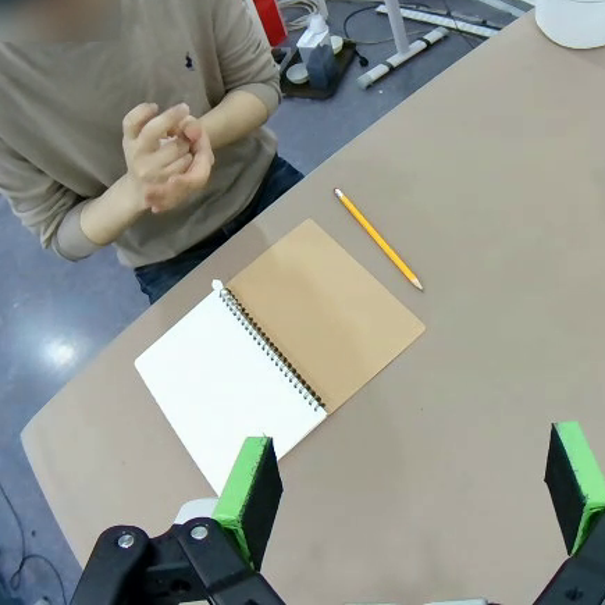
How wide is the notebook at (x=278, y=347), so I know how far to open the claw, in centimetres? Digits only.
28.1
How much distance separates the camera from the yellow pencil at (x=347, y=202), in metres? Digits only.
0.615
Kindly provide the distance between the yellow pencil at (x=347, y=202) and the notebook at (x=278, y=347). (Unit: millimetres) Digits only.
196
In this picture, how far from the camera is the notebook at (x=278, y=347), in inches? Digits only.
21.5
